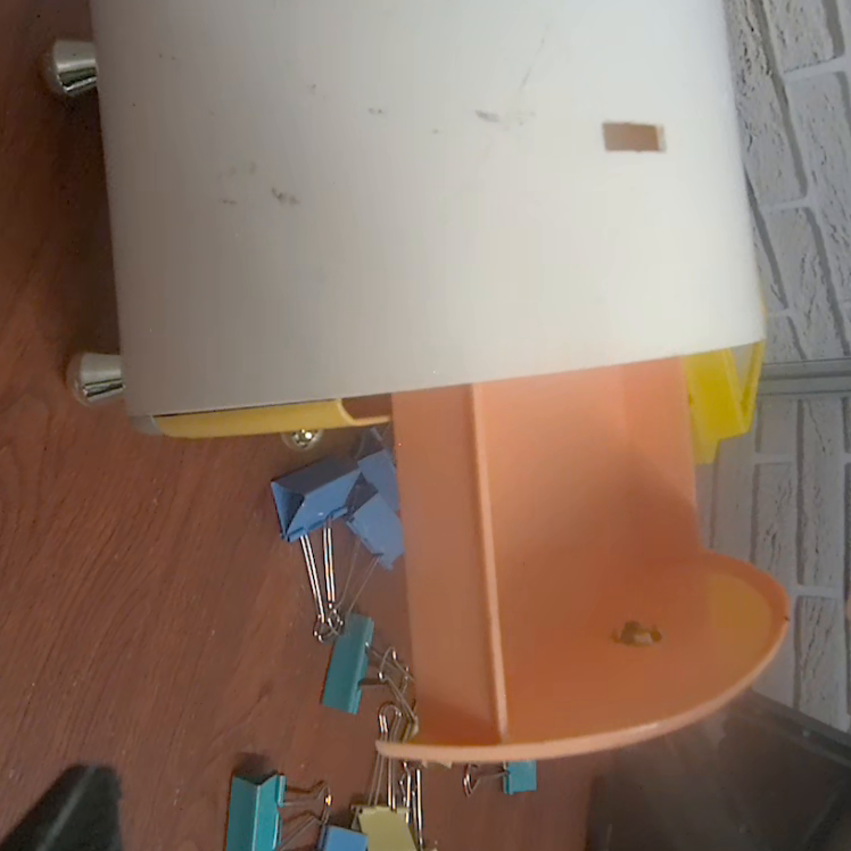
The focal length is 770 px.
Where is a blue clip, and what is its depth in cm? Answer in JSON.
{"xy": [310, 490], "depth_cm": 42.5}
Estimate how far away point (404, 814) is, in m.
0.482
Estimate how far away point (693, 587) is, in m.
0.298
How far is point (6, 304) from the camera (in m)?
0.310
